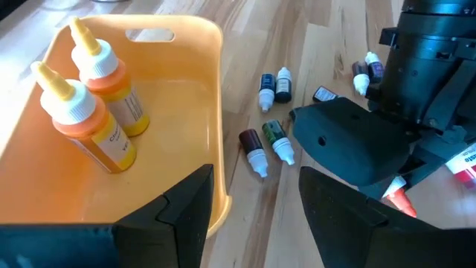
How wide should I open the fingers to get around the bottle near (85, 122)?
[a] 12.0 centimeters
[b] 3.3 centimeters
[c] 7.8 centimeters
[d] 5.1 centimeters
b
distance camera the orange tray near (58, 190)
[a] 5.1 centimeters
[b] 9.9 centimeters
[c] 19.0 centimeters
c
